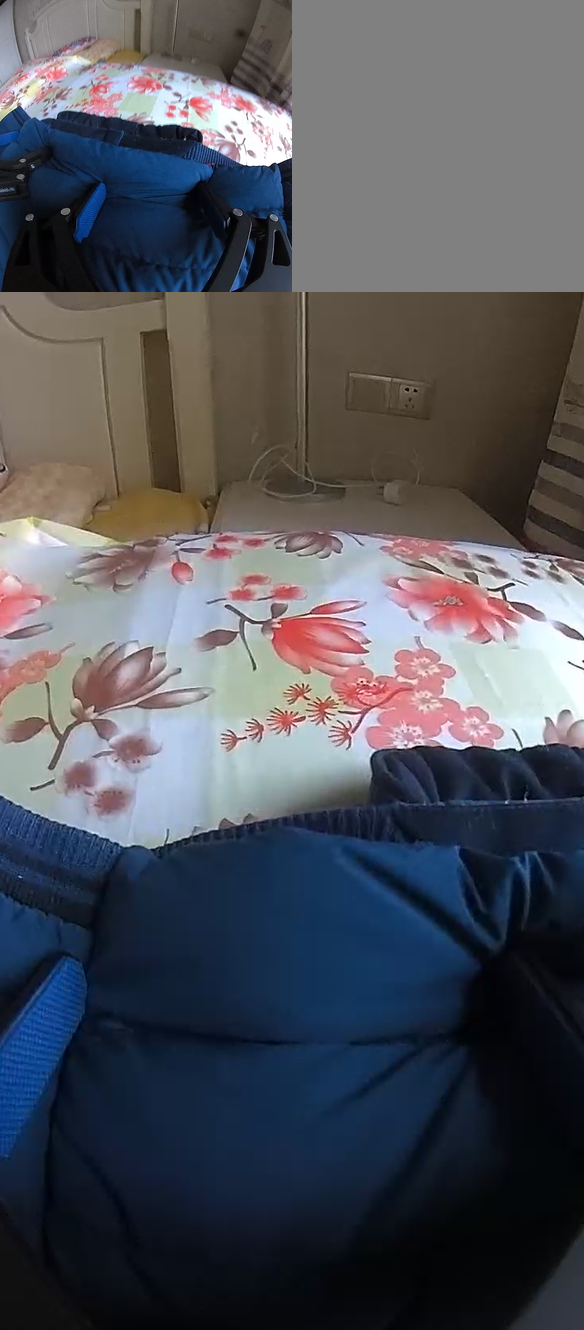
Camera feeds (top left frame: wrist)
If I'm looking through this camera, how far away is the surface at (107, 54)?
approx. 74.6 cm
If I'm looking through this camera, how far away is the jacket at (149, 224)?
approx. 9.3 cm
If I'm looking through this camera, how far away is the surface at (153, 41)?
approx. 80.3 cm
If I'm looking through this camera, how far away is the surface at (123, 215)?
approx. 9.7 cm
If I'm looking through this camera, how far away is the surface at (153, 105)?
approx. 23.1 cm
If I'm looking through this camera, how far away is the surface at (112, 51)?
approx. 78.7 cm
